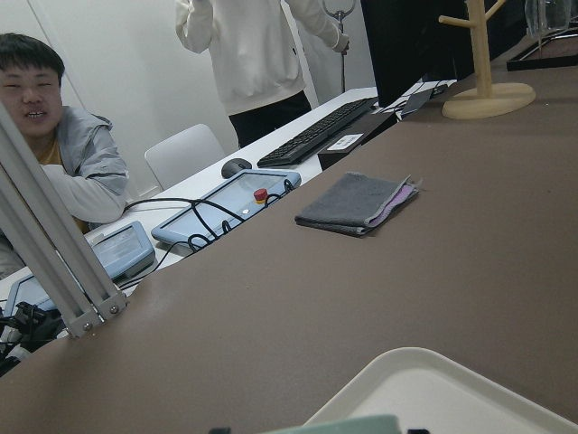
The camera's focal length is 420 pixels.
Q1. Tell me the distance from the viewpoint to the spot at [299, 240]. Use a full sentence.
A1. From the lens, the spot at [299, 240] is about 52.4 cm away.

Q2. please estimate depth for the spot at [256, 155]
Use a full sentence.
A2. The depth of the spot at [256, 155] is 126.0 cm.

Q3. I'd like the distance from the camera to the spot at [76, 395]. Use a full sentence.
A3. In this image, the depth of the spot at [76, 395] is roughly 39.8 cm.

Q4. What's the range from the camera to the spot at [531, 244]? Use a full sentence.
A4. The depth of the spot at [531, 244] is 38.4 cm.

